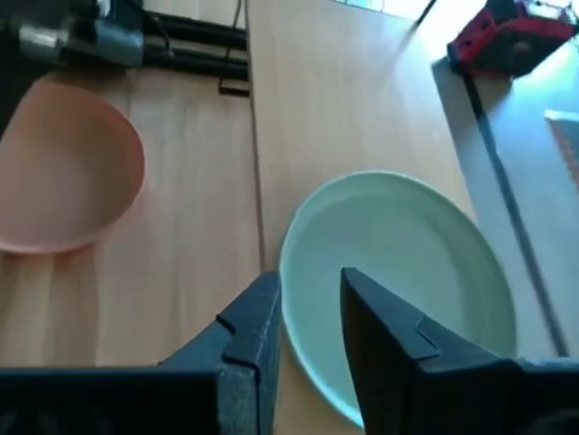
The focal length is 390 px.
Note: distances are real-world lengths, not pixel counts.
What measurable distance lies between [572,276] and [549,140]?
0.79 meters

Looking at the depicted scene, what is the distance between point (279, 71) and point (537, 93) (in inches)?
99.63

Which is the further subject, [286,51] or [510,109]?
[510,109]

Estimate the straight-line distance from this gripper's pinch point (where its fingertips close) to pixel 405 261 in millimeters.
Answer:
209

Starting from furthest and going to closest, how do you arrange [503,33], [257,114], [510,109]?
[510,109] → [503,33] → [257,114]

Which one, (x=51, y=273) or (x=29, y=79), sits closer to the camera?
(x=29, y=79)

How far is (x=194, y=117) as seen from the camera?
469 mm

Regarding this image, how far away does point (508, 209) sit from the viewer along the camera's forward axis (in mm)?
1852

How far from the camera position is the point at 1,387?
34 millimetres

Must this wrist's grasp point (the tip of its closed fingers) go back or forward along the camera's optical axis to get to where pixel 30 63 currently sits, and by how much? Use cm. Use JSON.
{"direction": "forward", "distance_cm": 11.0}

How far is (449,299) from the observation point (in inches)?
11.84

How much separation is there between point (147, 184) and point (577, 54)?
127.59 inches

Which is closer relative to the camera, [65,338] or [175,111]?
[65,338]

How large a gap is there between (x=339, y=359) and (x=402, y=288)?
7.4cm

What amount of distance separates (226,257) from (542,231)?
6.300ft

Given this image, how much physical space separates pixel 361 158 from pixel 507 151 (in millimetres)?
2008

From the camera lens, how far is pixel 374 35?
0.41 meters

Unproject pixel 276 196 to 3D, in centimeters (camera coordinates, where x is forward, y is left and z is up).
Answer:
(28.9, 1.0, 1.6)

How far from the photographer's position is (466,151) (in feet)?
6.30

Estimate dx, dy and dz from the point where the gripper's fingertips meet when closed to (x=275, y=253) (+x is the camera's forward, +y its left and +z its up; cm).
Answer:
(16.2, 1.7, -0.6)

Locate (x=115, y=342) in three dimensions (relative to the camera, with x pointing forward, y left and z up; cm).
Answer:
(34.6, 15.7, -11.2)

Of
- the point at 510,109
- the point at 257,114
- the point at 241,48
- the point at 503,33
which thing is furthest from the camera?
the point at 510,109

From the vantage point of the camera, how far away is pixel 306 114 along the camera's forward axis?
1.088 ft

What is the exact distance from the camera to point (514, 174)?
1.97m

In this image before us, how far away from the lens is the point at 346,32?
39.4 centimetres

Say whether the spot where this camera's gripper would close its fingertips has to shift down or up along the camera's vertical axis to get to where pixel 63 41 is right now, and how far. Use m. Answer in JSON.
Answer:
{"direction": "up", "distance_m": 0.127}

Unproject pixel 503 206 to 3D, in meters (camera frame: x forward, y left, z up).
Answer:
(1.851, -0.997, 0.053)
